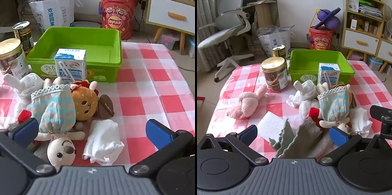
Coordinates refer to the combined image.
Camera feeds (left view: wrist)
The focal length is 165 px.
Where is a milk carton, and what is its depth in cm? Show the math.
Pixel: (70, 65)
Opposite edges: (55, 66), (86, 65)
Apparent span = √((86 - 55)² + (66 - 65)²) = 31 px
Physical span ≈ 6.8 cm
Distance from the camera = focal length · physical span / apparent span = 165 · 6.8 / 31 = 36.2 cm
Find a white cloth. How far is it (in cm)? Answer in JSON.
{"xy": [104, 140], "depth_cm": 26.9}
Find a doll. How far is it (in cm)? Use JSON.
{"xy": [55, 112], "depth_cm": 25.8}
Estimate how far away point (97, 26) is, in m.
1.40
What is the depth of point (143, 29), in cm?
129.2
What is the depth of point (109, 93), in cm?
41.2
